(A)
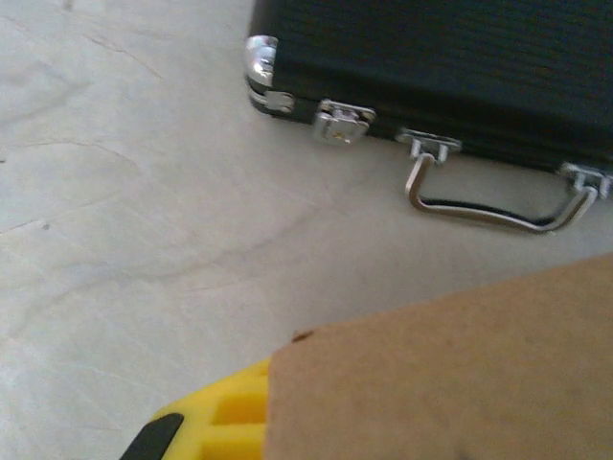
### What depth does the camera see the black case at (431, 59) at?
Around 16.8 cm

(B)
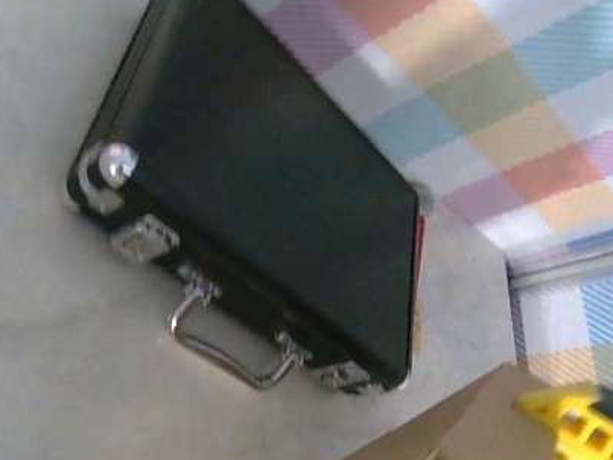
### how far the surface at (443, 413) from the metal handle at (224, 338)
Around 17.5 cm

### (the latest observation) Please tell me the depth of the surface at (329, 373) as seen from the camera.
Around 45.7 cm

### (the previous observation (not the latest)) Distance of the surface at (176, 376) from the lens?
Around 20.9 cm

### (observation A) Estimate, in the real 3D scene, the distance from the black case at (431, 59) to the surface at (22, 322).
Around 25.1 cm

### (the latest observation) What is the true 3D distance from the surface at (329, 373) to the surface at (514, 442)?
Around 21.5 cm

